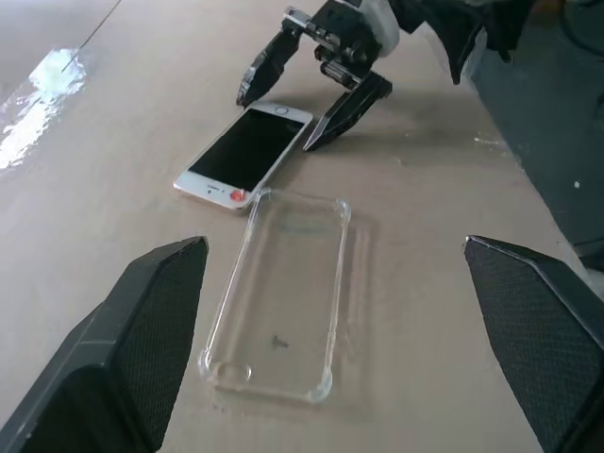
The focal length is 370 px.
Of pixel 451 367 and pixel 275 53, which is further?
pixel 275 53

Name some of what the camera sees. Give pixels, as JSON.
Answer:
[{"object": "clear plastic phone case", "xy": [282, 296]}]

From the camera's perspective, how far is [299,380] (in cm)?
17.6

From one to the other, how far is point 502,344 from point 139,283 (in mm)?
79

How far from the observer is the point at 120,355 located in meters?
0.058

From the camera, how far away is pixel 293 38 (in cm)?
30.4

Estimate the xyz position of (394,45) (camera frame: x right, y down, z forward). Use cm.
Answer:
(7.0, -13.6, 27.6)

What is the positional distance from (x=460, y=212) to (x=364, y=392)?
13.8 cm

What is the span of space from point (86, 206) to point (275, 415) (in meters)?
0.179

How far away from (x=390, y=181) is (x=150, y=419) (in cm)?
23.2

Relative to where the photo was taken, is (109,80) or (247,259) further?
(109,80)

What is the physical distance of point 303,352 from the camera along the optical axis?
0.185 metres

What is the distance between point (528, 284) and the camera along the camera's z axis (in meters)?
0.074

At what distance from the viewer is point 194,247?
0.304ft

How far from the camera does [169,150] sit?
0.276 m

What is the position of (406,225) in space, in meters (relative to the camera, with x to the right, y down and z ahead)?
(0.068, -0.002, 0.242)

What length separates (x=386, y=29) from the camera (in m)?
0.265

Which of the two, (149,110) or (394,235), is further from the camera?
(149,110)
